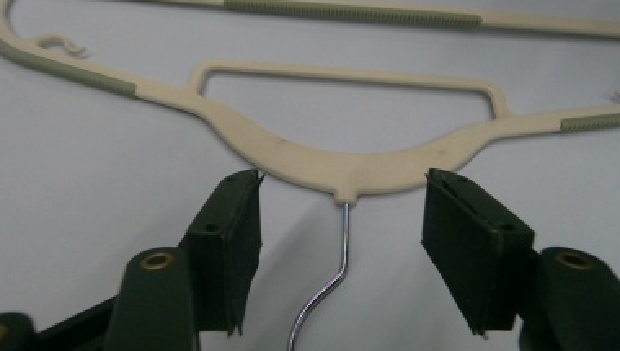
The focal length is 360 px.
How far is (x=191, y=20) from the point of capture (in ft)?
0.663

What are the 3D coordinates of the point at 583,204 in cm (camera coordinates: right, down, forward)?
(11.4, 1.2, 14.8)

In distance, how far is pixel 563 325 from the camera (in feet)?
0.188

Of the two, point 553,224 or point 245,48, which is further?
point 245,48

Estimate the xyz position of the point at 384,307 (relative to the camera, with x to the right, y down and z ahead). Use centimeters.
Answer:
(2.6, 4.6, 12.3)

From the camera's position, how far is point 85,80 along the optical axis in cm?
17.1

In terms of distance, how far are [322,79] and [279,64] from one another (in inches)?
0.92

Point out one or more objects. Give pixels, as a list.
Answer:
- thin chrome hook wire (340, 278)

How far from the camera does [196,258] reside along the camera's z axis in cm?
6.8

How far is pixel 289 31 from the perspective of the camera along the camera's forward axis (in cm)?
20.0

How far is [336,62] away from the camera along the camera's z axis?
0.617 ft

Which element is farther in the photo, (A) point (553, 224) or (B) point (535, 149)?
(B) point (535, 149)

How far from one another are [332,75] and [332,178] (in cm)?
6.2

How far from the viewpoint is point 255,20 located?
205 mm

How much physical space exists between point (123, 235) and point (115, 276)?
0.015 metres

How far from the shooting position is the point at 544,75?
0.621ft

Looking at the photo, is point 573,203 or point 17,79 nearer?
point 573,203

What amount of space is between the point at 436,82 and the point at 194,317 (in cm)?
16.5
